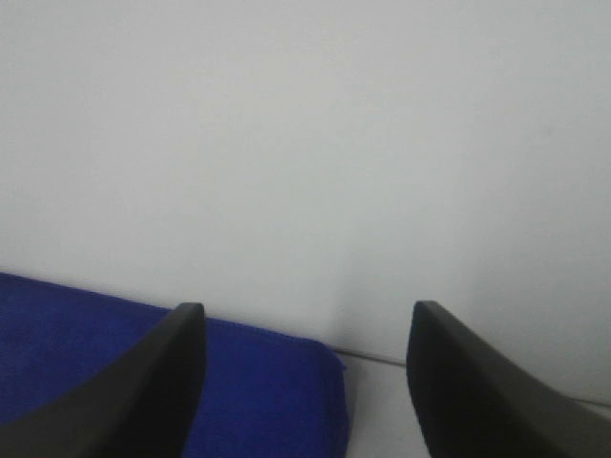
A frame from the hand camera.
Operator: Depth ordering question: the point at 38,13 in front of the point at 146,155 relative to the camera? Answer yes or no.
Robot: No.
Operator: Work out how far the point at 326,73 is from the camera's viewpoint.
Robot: 269mm, roughly.
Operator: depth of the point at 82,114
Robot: 279mm from the camera.
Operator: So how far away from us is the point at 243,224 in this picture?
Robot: The camera is 231mm from the point at 243,224.
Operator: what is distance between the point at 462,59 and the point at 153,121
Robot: Estimated: 173mm.
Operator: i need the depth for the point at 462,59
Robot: It's 260mm away.
